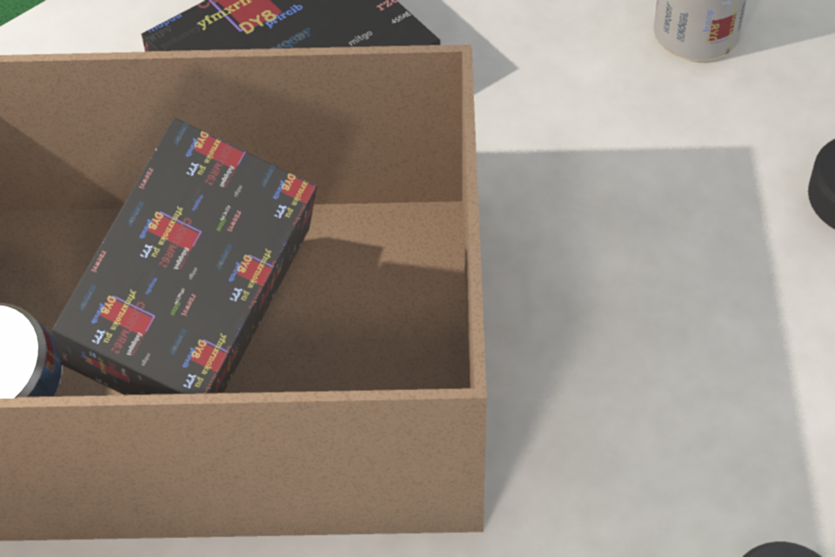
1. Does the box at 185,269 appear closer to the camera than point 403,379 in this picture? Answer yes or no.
yes
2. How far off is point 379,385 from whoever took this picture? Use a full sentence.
The estimated depth of point 379,385 from the camera is 119.1cm.
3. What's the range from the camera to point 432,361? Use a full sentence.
Relative to the camera, point 432,361 sits at a depth of 120.3cm.
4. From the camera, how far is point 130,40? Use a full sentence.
The z-distance from the camera to point 130,40 is 141.5cm.
